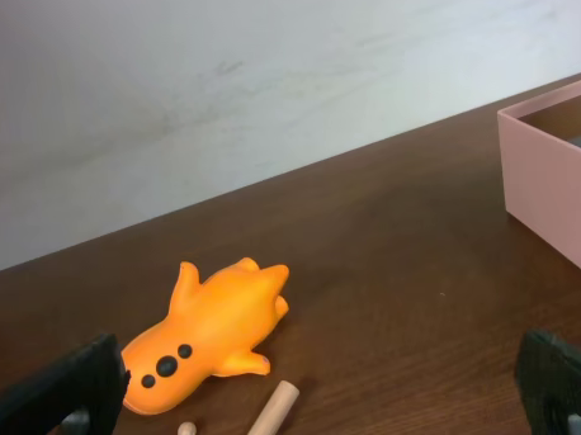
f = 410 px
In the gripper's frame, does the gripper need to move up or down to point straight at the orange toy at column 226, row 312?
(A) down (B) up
(A)
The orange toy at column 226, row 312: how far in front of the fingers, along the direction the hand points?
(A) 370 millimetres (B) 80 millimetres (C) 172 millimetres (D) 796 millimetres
(C)
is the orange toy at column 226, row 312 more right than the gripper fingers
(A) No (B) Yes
(A)
